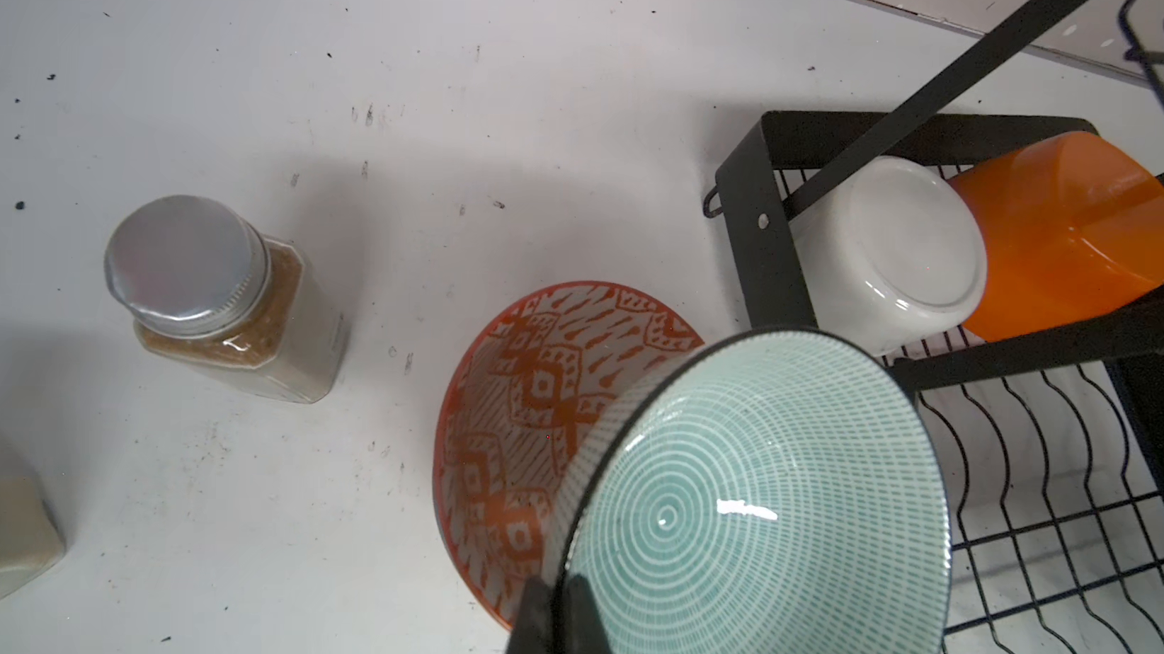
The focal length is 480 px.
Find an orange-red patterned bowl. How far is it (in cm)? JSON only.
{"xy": [567, 347], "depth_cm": 20.3}
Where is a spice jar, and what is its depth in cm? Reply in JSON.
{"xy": [218, 289], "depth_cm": 15.0}
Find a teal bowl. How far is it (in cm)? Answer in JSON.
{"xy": [751, 513], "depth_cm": 15.3}
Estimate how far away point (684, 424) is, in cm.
14.4
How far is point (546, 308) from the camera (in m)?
0.175
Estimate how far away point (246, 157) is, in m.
0.282
